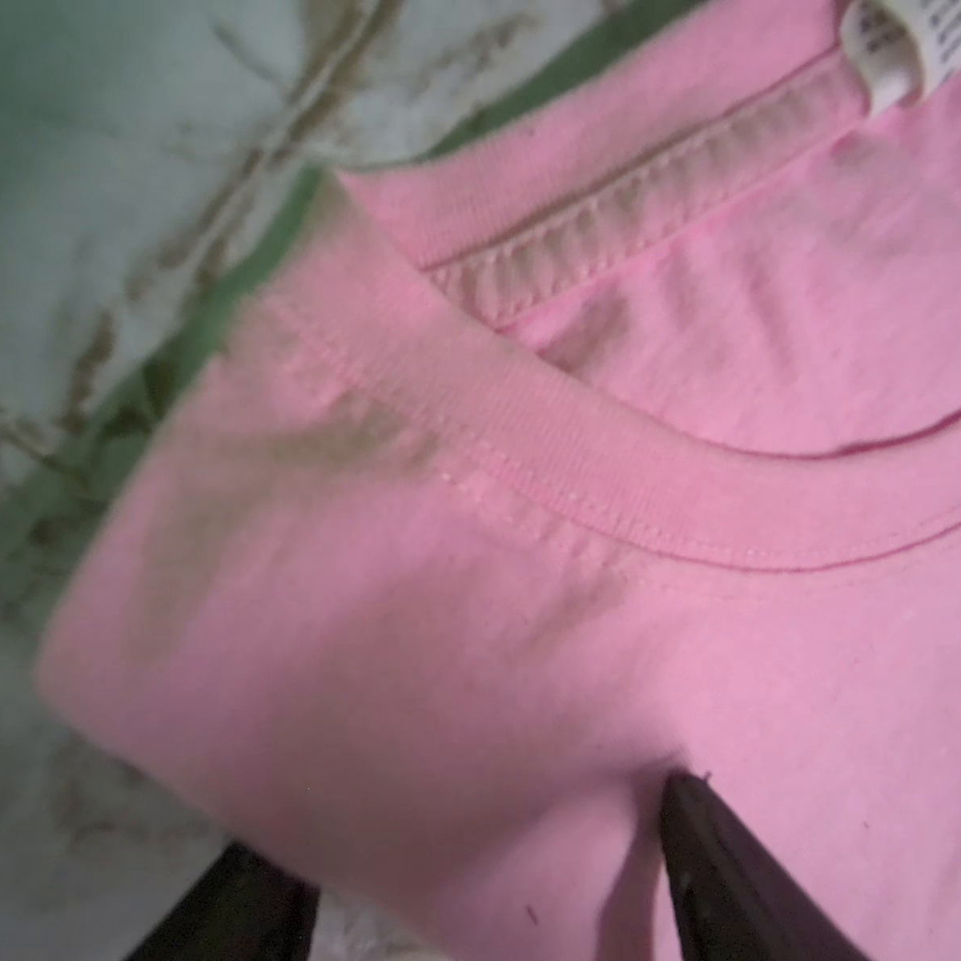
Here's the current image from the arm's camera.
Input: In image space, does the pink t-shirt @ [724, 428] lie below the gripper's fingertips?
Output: no
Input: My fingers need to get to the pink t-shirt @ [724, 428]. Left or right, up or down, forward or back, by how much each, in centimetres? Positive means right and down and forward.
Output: [3.8, -5.7, 2.2]
